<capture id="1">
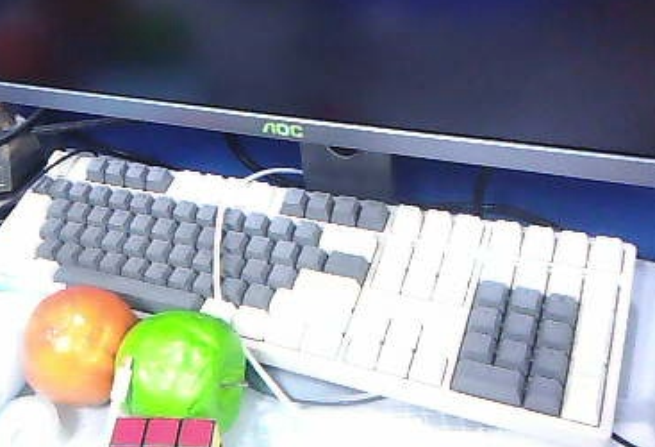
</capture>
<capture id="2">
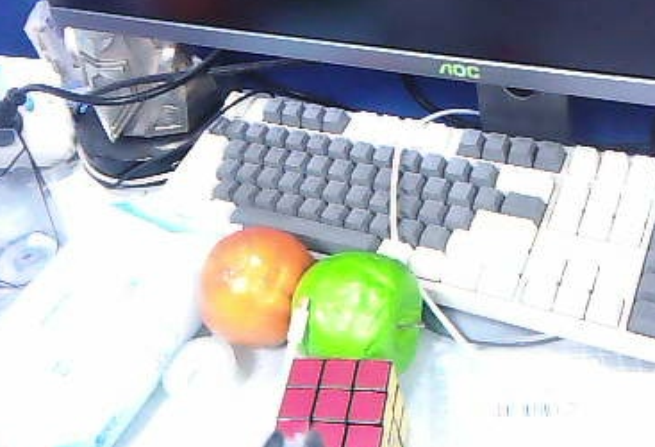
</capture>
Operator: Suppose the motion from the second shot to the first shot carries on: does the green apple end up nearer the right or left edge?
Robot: Left
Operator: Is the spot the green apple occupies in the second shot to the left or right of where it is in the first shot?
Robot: Right
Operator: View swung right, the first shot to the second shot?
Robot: No
